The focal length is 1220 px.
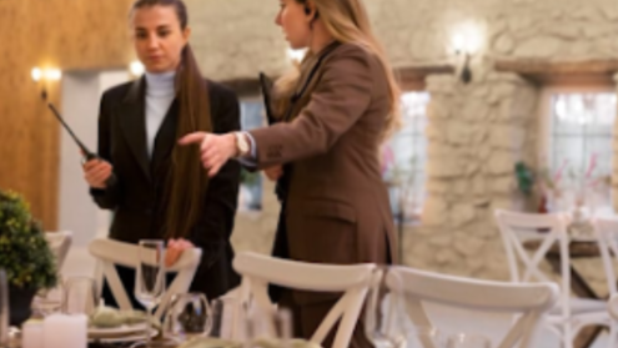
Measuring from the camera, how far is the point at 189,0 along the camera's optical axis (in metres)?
10.6

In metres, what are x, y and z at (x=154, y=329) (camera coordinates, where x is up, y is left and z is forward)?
(-0.28, 0.28, 2.18)

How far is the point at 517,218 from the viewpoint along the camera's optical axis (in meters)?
5.40

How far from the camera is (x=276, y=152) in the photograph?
2.55 metres

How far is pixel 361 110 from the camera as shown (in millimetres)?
2635

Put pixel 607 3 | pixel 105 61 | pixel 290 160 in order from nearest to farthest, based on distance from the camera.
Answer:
pixel 290 160 < pixel 607 3 < pixel 105 61

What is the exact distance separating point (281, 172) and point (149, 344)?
781mm

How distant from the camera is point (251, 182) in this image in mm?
9957

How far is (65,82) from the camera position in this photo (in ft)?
39.1

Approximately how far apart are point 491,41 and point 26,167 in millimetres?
5737

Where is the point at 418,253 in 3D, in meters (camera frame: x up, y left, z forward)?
(-0.57, -0.78, 8.67)

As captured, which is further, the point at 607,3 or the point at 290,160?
the point at 607,3

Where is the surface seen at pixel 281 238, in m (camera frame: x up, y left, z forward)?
(-0.15, 0.06, 2.87)

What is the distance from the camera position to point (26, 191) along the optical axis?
12049 millimetres

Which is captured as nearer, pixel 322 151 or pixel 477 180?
pixel 322 151

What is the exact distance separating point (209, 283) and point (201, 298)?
1.17 metres

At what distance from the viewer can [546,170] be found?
8.22 m

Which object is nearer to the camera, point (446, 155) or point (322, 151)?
point (322, 151)

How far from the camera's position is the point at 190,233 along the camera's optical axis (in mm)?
3197

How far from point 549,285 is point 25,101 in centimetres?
1069

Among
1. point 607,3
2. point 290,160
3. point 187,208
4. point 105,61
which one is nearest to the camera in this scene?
point 290,160

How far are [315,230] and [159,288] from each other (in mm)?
602

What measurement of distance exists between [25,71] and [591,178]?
6492mm
